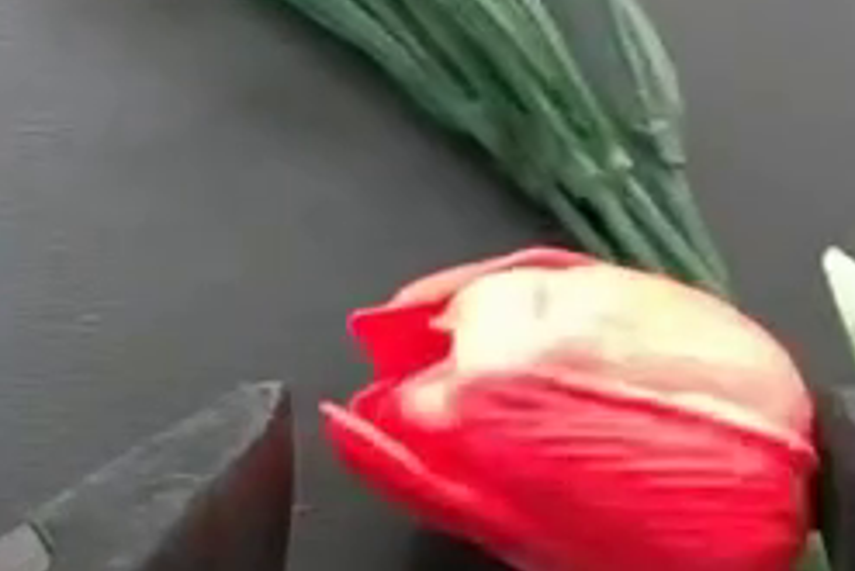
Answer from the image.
Quick check: width of the red tulip? Give it in cm. Roughly is fine.
Answer: Approximately 3cm.
Length of the red tulip? Give it in cm. Roughly is fine.
Answer: Approximately 5cm.
Estimate how far from the lens the red tulip is. Give it in cm. Roughly is fine.
Answer: Approximately 10cm.
